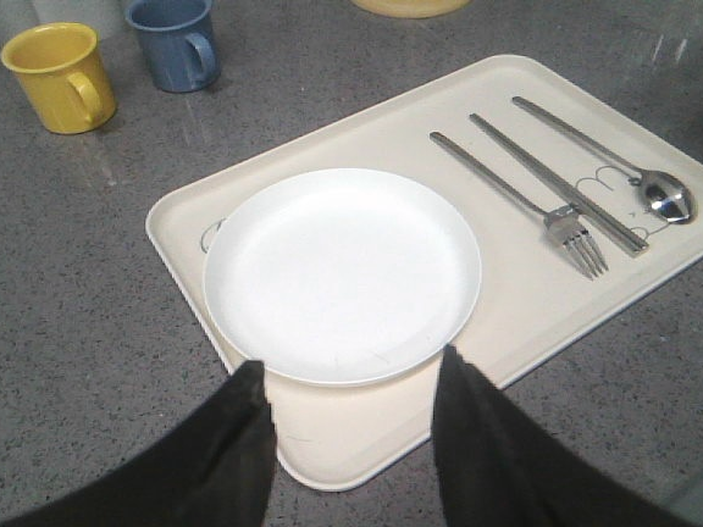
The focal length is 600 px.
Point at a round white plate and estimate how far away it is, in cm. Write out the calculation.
Pixel: (342, 277)
Edge pixels: (204, 276), (480, 276)
Size in the image = 480 − 204 = 276 px
True size ≈ 18.1 cm
Depth = focal length × true size / size in the image = 600 × 18.1 / 276 = 39.3 cm
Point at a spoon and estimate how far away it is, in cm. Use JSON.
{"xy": [670, 200], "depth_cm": 43.6}
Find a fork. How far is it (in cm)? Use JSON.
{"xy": [568, 232], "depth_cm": 41.1}
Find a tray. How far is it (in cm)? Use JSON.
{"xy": [339, 433], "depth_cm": 34.0}
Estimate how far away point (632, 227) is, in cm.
43.1
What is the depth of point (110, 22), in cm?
64.0
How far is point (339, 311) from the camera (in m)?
0.390
